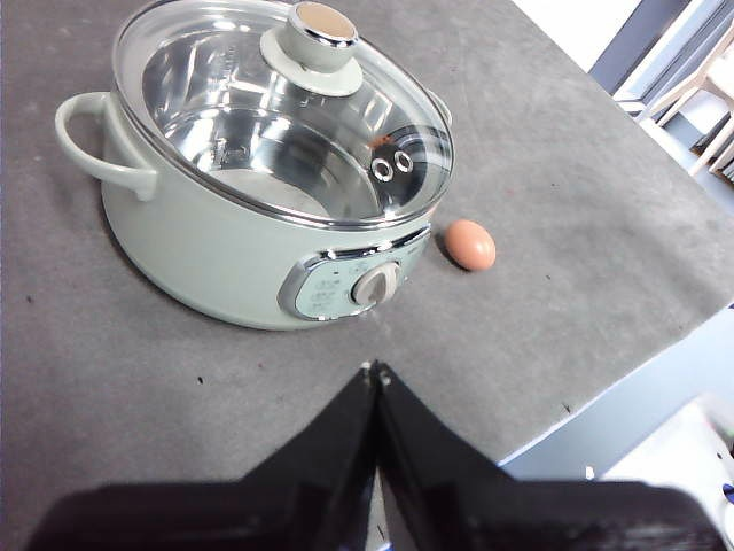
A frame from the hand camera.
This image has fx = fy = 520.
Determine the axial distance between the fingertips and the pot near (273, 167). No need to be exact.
38 centimeters
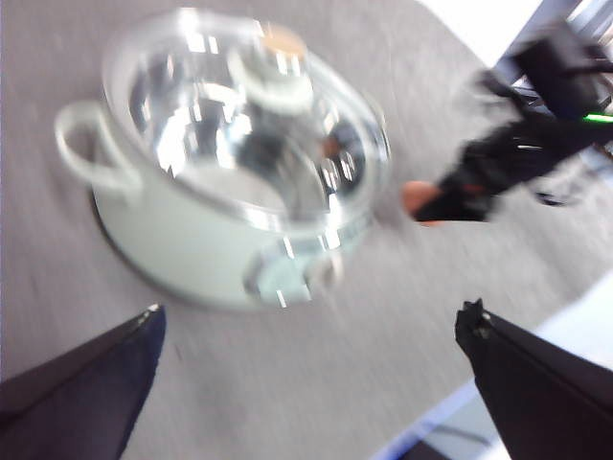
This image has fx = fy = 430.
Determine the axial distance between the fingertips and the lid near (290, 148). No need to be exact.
35 centimeters
